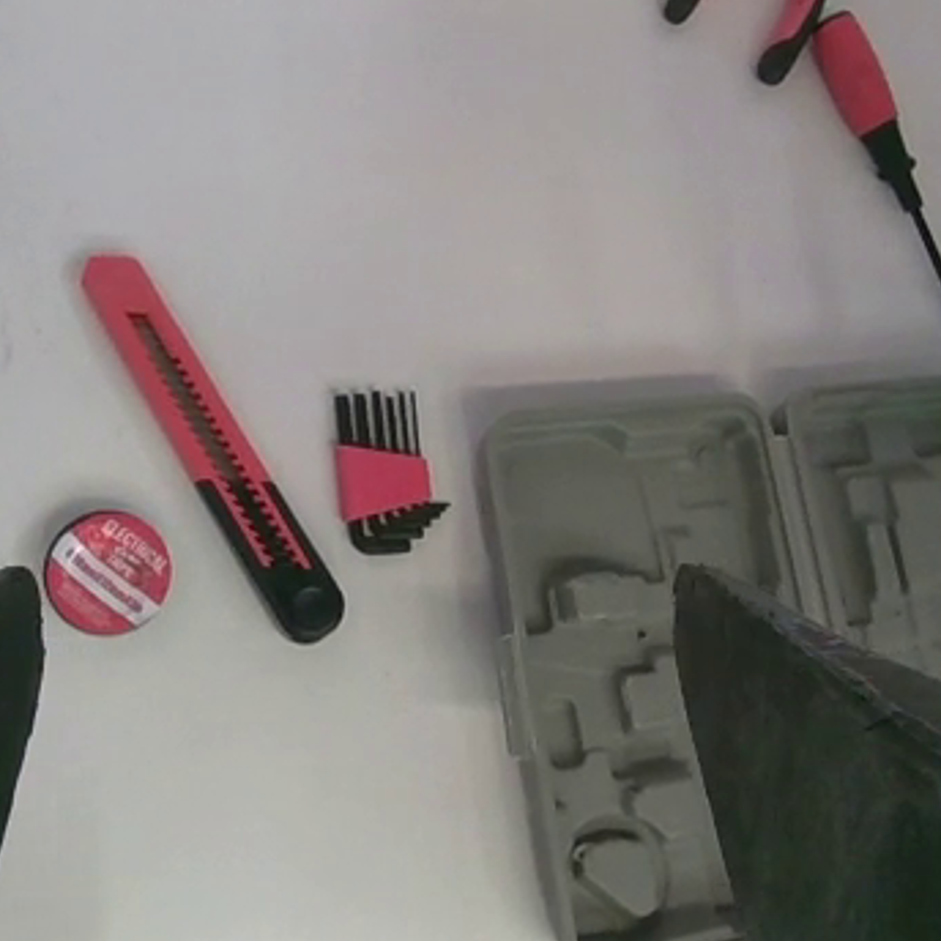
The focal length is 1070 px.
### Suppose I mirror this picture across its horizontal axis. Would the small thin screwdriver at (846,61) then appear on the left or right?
right

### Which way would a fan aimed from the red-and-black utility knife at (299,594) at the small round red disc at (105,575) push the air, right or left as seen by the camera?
left

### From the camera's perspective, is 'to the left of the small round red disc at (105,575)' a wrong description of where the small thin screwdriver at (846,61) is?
yes

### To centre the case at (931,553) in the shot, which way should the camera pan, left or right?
right

